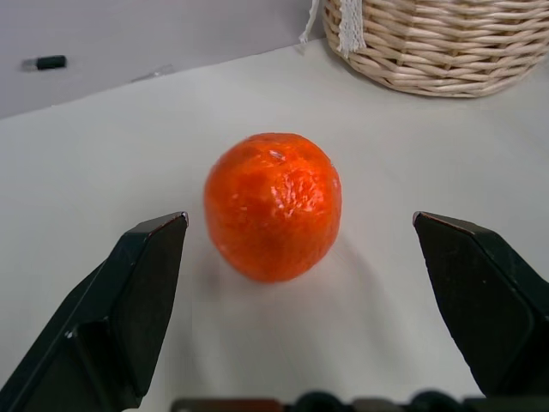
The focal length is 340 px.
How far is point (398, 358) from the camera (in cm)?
15.6
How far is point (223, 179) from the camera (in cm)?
14.7
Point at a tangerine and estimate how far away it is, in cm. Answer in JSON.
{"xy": [273, 207], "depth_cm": 13.7}
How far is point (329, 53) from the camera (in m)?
0.327
